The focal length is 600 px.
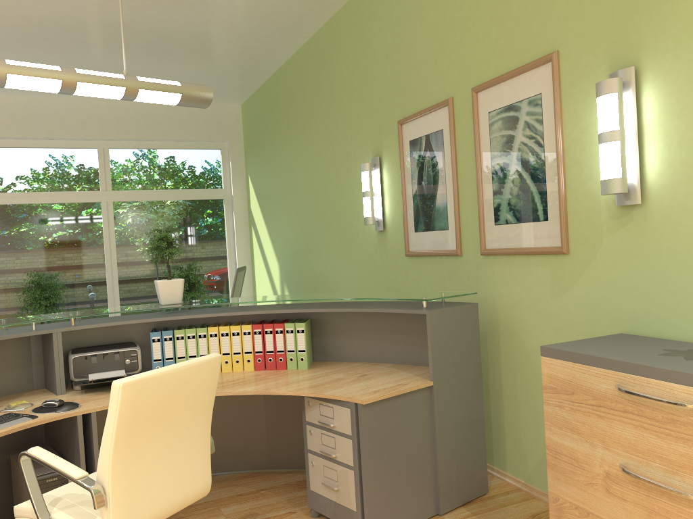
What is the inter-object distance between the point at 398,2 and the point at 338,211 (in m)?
1.93

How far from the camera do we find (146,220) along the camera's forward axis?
26.4 feet

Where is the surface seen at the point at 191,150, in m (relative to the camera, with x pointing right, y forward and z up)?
(-2.15, 8.30, 1.51)

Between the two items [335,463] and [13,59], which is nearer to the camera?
[335,463]

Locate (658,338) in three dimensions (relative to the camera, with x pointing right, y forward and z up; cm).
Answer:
(131, 253, -33)

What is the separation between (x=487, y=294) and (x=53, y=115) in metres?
6.29

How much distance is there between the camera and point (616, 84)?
2496 millimetres

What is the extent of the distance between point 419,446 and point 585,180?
60.8 inches

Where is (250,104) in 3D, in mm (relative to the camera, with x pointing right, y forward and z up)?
(-1276, 7998, 2070)

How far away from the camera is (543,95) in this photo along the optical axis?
9.99 feet

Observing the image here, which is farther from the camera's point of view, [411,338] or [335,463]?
[411,338]

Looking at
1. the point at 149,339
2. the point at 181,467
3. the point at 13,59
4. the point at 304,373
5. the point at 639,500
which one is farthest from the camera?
the point at 13,59

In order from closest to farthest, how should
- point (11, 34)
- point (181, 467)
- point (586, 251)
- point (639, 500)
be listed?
point (639, 500), point (181, 467), point (586, 251), point (11, 34)

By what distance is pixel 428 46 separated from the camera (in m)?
3.99

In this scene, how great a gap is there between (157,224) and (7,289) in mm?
1960

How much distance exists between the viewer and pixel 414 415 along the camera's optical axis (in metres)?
3.04

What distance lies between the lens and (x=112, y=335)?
3.72 meters

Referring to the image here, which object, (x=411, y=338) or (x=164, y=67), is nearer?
(x=411, y=338)

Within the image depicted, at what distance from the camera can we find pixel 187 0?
486 cm

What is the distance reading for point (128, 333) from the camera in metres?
3.76

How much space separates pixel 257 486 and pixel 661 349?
96.9 inches

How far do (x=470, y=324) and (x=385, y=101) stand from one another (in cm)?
207

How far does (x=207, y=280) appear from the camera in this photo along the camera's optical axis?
8382 millimetres
